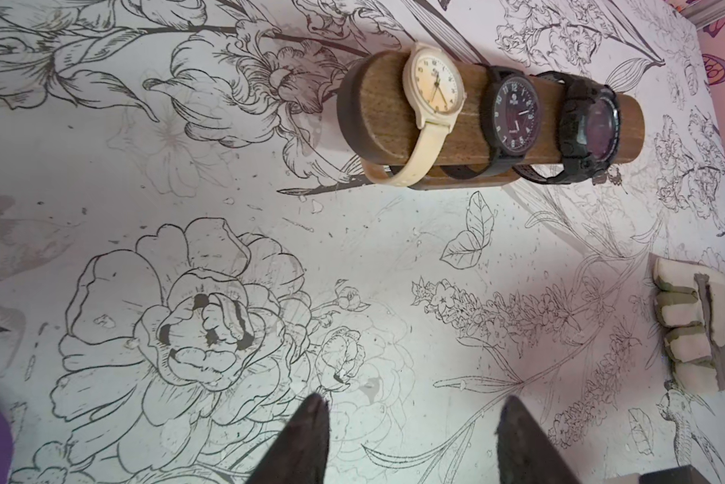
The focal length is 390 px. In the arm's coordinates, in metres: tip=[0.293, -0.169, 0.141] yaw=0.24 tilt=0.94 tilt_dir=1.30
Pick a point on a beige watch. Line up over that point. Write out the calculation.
Beige watch: pixel (432, 77)
Going straight down, the gripper lands at: (274, 373)
Error right in the picture ≈ 0.031 m
Error up in the picture ≈ 0.121 m
Picture right, in the arm's axes = (cos(yaw), sin(yaw)) = (cos(0.24), sin(0.24)) = (0.971, 0.238)
Picture up, in the arm's axes = (-sin(yaw), cos(yaw)) = (-0.238, 0.971)
Move = error right × picture right + error up × picture up = 0.031 × (0.971, 0.238) + 0.121 × (-0.238, 0.971) = (0.001, 0.125) m
Goal = tip + move = (0.293, -0.169) + (0.001, 0.125) = (0.294, -0.044) m
Distance to move = √(0.001² + 0.125²) = 0.125 m
Lined up before moving (within 0.02 m)? 0.125 ≥ 0.02, so no
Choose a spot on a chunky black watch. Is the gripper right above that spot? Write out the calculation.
Chunky black watch: pixel (589, 124)
Going straight down, the gripper lands at: (274, 373)
Error right in the picture ≈ 0.141 m
Error up in the picture ≈ 0.128 m
Picture right, in the arm's axes = (cos(yaw), sin(yaw)) = (cos(0.24), sin(0.24)) = (0.971, 0.238)
Picture up, in the arm's axes = (-sin(yaw), cos(yaw)) = (-0.238, 0.971)
Move = error right × picture right + error up × picture up = 0.141 × (0.971, 0.238) + 0.128 × (-0.238, 0.971) = (0.106, 0.158) m
Goal = tip + move = (0.293, -0.169) + (0.106, 0.158) = (0.399, -0.011) m
Distance to move = √(0.106² + 0.158²) = 0.190 m
Lined up (within 0.02 m)? 0.190 ≥ 0.02, so no
